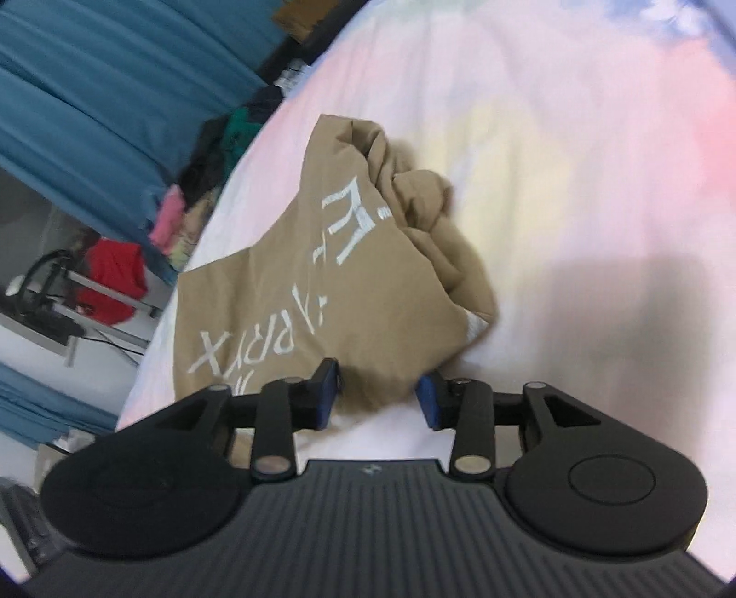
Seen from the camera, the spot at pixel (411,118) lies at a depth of 224 millimetres.
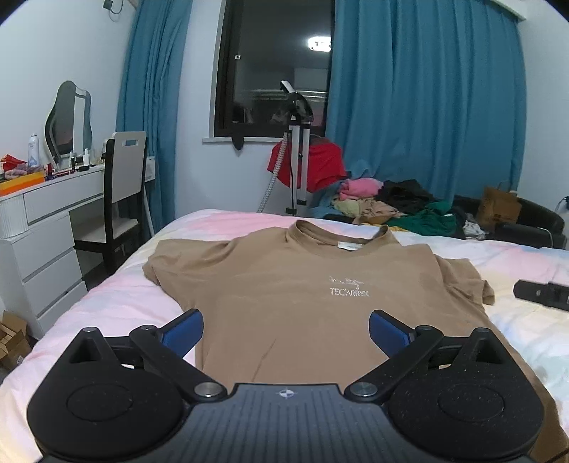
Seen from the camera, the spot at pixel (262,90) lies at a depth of 1646 millimetres.
